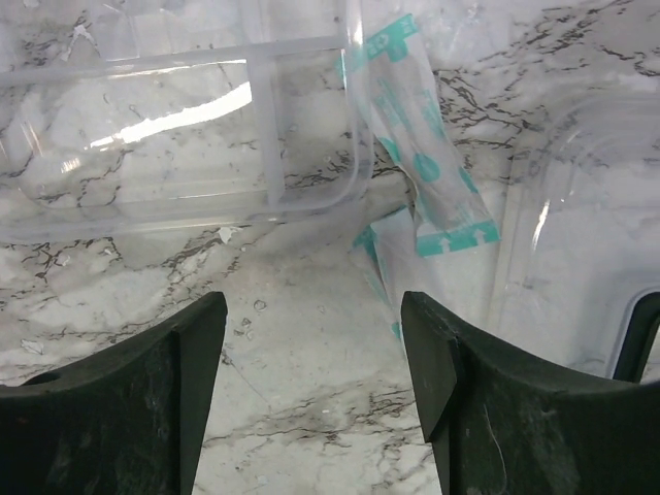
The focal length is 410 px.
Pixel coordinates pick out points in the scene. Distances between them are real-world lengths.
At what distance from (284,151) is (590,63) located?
11.8 centimetres

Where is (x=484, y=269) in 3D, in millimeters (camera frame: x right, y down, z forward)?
(67, 9, 178)

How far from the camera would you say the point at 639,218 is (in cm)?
16.6

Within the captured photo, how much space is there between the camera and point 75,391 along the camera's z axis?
0.208ft

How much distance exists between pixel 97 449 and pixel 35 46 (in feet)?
0.52

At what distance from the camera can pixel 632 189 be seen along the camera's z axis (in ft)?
0.53

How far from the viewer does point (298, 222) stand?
17.3 cm

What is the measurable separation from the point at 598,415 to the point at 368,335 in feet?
0.48

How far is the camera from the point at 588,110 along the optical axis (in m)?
0.15

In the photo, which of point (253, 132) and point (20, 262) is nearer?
point (253, 132)

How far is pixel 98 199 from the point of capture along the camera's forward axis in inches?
6.81

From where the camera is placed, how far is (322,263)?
0.18 metres

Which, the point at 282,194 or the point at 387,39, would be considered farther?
the point at 282,194

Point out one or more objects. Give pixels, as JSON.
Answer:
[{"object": "clear lid", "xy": [588, 228]}, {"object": "clear divided tray", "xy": [187, 135]}]

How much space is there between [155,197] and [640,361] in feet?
0.70

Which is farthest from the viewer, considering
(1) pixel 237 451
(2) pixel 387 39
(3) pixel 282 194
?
(1) pixel 237 451

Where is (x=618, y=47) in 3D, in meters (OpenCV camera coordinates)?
(0.103, -0.072, 0.144)

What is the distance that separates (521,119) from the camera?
15.4cm
